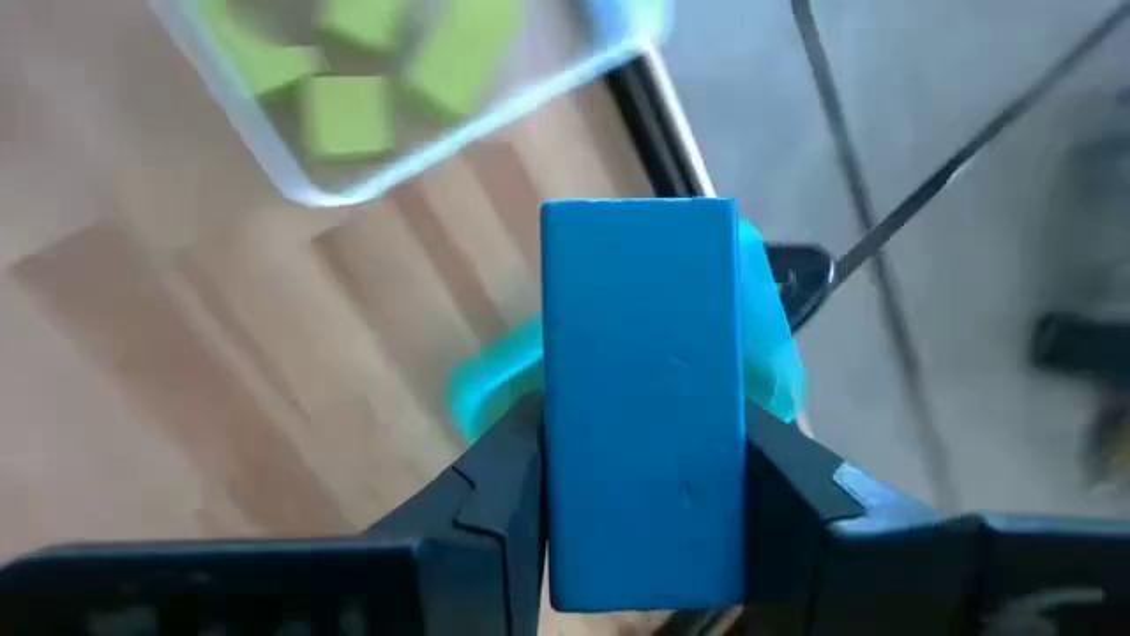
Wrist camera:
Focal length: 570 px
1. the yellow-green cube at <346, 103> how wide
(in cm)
Somewhere near 4.0 cm.
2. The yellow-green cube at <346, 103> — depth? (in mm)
I'd say 263 mm.
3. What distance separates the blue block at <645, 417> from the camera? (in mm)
Roughly 82 mm from the viewpoint.
